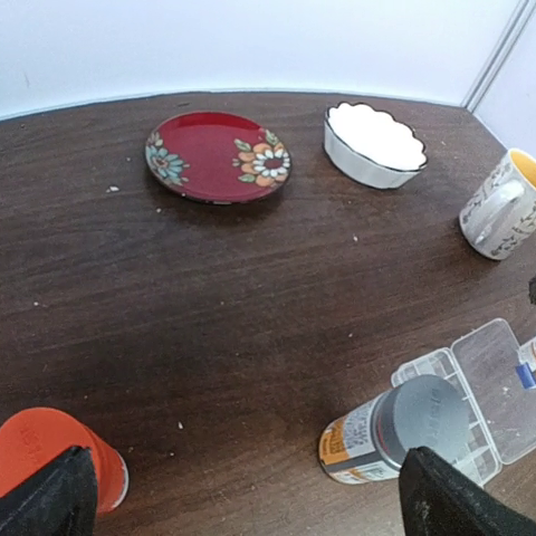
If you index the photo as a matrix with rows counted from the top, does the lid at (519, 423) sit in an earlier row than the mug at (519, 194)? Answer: no
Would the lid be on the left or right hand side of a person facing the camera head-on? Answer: left
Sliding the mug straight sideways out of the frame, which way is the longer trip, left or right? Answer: left
